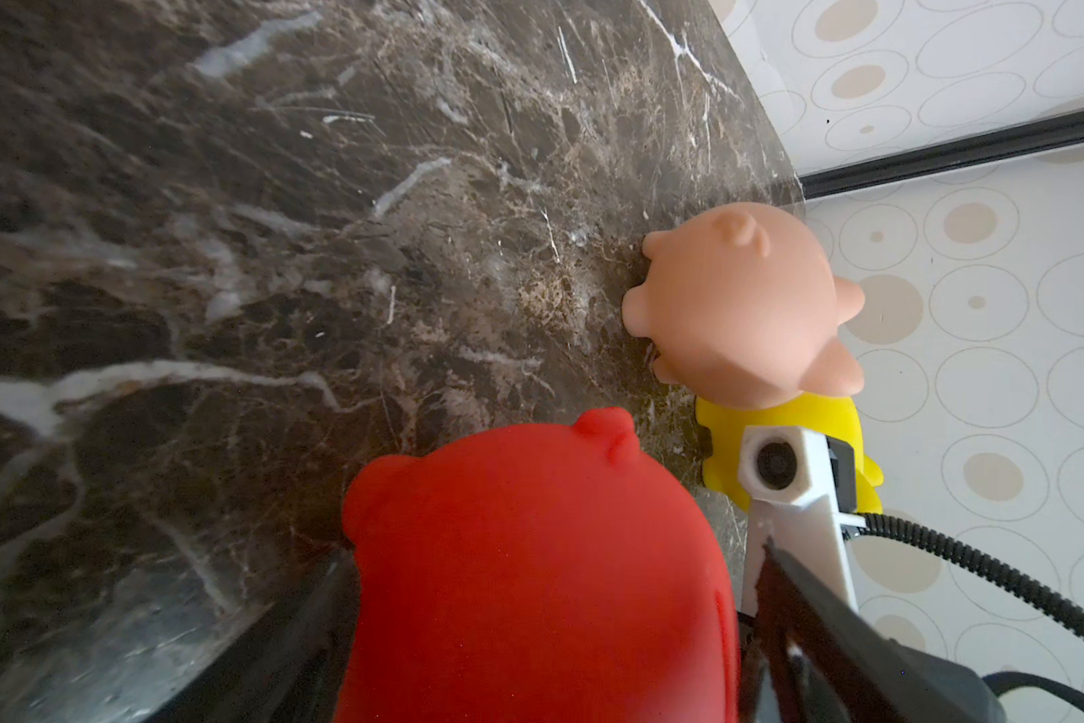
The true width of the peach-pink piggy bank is 13.8 cm.
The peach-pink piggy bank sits 22.4 cm from the camera.
